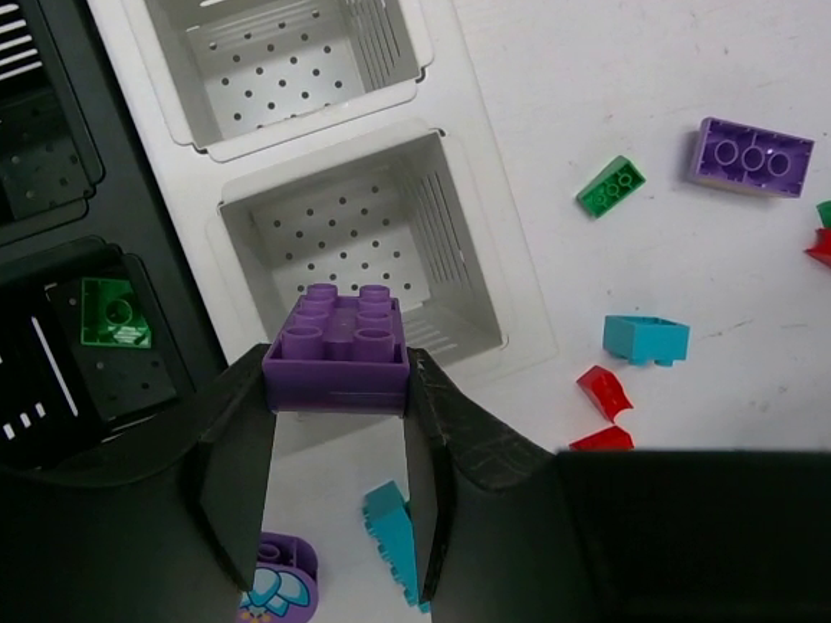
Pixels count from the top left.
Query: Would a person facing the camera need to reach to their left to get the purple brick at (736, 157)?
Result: yes
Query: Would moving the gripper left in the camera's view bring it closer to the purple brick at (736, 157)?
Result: no
